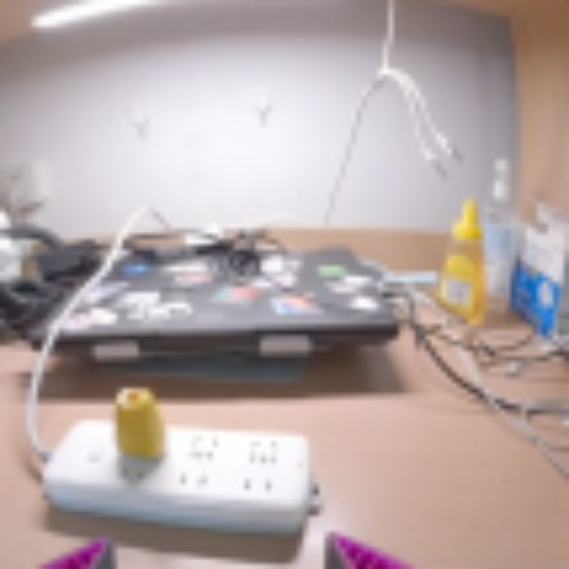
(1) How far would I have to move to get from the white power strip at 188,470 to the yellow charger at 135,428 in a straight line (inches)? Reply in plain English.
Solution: The actual distance between the white power strip at 188,470 and the yellow charger at 135,428 is close to 1.7 in.
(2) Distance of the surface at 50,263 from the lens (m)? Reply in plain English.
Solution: The surface at 50,263 sits 0.597 m from the camera.
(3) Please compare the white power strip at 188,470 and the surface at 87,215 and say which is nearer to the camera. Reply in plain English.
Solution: Comparing the white power strip at 188,470 with the surface at 87,215, the nearer to the camera is the white power strip at 188,470.
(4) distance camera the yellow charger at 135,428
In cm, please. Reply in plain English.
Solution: The estimated depth of the yellow charger at 135,428 from the camera is 27.1 cm.
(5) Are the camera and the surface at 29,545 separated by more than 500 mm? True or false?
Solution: false
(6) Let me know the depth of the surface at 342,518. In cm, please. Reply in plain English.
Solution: In camera coordinates, the surface at 342,518 has a depth of 27.4 cm.
